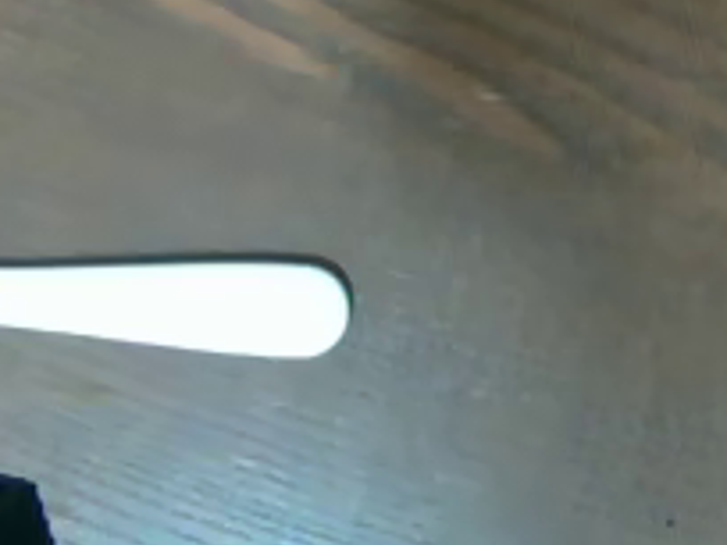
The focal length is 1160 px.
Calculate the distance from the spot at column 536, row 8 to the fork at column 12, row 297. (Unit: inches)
Approximately 5.9 inches.
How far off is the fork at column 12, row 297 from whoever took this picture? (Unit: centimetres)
30.4 centimetres, roughly.
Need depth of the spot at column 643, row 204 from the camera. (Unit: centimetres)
About 29.7 centimetres.
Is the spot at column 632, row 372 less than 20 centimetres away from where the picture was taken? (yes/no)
No
